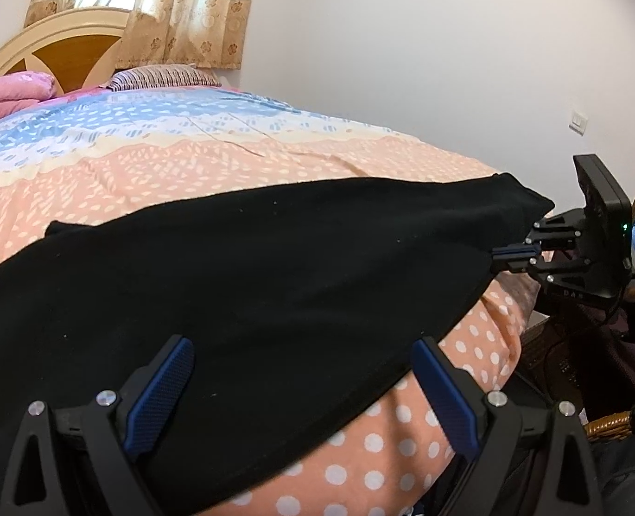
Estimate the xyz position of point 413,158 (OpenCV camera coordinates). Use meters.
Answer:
(0.179, -0.183, 0.484)

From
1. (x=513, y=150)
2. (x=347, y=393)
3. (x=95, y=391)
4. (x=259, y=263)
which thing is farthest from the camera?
(x=513, y=150)

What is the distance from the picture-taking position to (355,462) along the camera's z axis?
10.4 cm

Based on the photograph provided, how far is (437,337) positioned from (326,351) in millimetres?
81

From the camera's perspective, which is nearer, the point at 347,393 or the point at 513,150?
the point at 347,393

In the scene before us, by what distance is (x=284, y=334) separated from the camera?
0.444ft

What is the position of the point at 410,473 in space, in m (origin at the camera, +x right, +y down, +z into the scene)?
(0.049, 0.106, 0.106)

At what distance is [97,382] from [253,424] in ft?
0.22

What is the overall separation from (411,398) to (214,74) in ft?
6.78

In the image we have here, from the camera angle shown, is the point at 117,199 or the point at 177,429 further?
the point at 117,199

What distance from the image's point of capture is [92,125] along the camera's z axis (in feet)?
1.38

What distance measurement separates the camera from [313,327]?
144 mm

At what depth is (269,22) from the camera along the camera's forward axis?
155.1 centimetres

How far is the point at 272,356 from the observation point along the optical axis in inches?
4.88

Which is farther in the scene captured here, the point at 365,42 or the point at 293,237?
the point at 365,42

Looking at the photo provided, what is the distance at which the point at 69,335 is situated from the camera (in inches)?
3.56

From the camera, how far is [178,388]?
3.45 inches

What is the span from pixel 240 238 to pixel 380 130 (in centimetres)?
67.7

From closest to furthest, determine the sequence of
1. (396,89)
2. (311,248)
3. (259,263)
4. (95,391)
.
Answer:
(95,391)
(259,263)
(311,248)
(396,89)

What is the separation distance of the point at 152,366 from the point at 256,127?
1.763 feet

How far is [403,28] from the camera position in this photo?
3.892 ft

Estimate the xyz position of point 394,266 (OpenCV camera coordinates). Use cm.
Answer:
(5.4, 0.6, 19.5)

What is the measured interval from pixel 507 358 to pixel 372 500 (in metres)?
0.17
